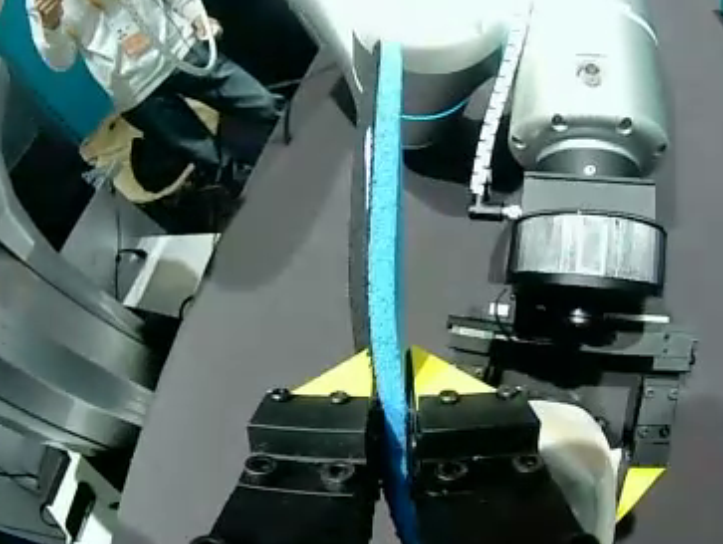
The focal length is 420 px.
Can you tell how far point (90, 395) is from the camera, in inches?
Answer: Approx. 23.2 in.
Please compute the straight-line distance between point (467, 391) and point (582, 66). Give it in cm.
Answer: Approx. 17.5 cm.
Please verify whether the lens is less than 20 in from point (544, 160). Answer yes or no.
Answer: Yes.
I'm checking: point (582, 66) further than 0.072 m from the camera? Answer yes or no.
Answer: Yes.
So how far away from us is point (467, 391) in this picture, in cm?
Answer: Approx. 9.5 cm.
